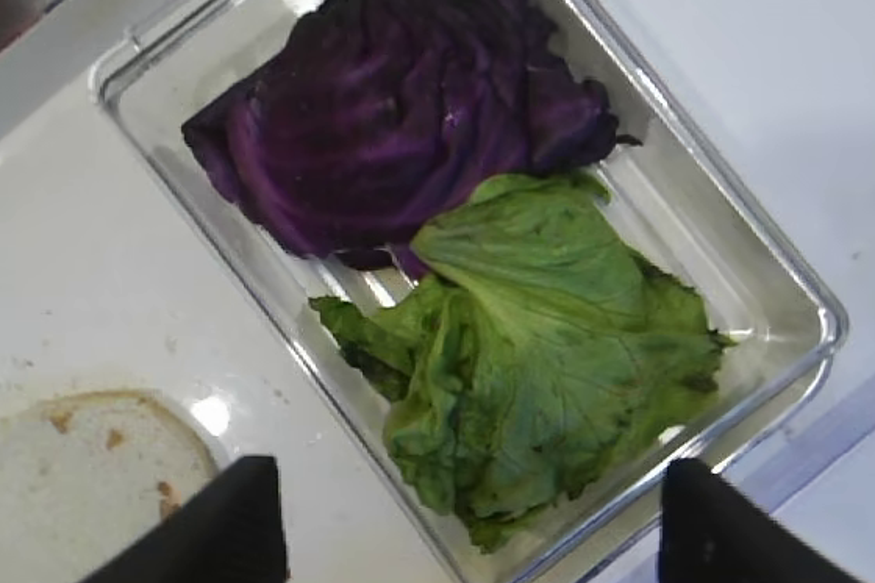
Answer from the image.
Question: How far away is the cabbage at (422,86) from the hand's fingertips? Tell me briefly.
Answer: Estimated at 149 millimetres.

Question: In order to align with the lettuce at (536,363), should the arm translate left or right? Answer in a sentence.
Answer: Pretty sure it's right.

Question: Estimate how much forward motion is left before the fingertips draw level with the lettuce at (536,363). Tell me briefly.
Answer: 112 millimetres along the approach axis.

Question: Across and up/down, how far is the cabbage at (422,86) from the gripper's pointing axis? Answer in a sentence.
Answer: Move 14 millimetres left and 51 millimetres up.

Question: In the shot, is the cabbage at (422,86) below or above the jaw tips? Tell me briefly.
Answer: In the shot, the cabbage at (422,86) is above the jaw tips.

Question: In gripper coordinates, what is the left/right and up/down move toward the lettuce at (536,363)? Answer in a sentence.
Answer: The gripper should go 20 millimetres right and 28 millimetres down.

